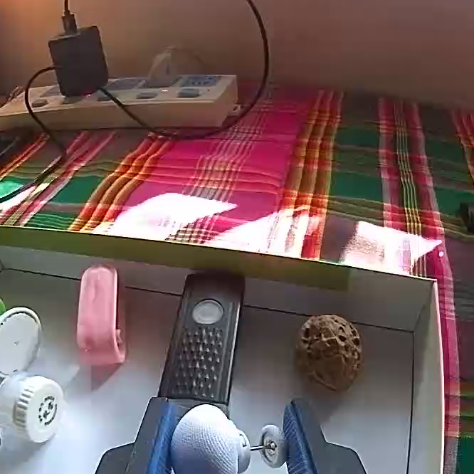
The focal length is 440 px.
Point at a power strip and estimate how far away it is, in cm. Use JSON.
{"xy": [193, 98], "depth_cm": 34.8}
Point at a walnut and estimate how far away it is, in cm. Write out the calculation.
Location: (328, 349)
Opposite edges: (299, 334), (360, 365)
Apparent size = √((360 − 299)² + (365 − 334)²) = 68 px
True size ≈ 2.7 cm
Depth = focal length × true size / apparent size = 440 × 2.7 / 68 = 17.5 cm
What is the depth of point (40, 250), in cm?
22.5
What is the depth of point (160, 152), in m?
0.335
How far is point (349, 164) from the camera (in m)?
0.306
